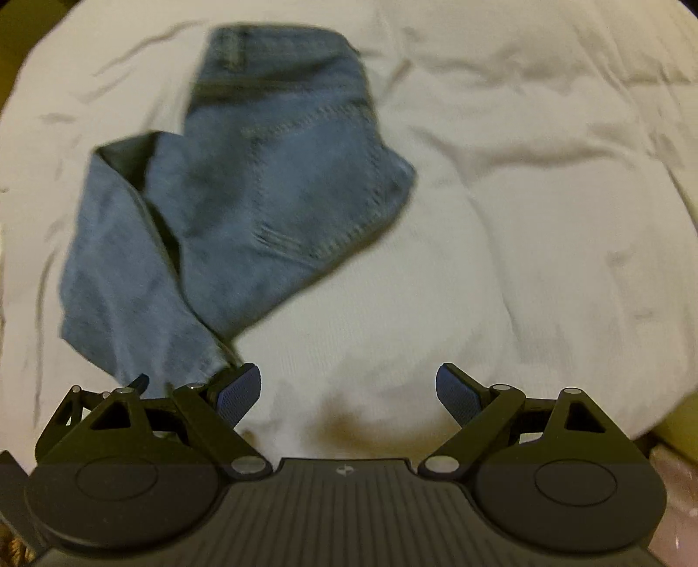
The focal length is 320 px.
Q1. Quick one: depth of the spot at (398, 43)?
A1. About 0.285 meters from the camera.

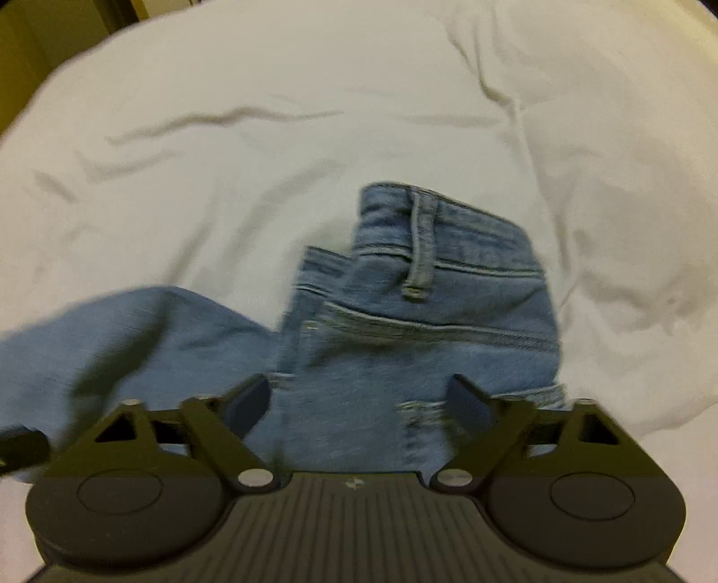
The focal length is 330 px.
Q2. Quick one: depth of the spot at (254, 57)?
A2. About 0.374 meters from the camera.

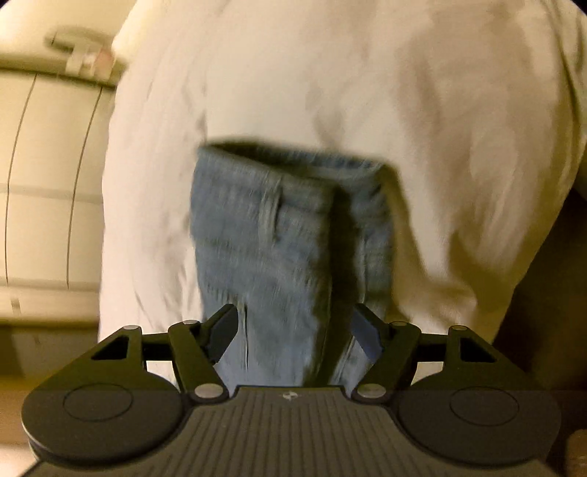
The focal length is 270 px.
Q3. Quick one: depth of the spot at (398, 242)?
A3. About 0.188 meters from the camera.

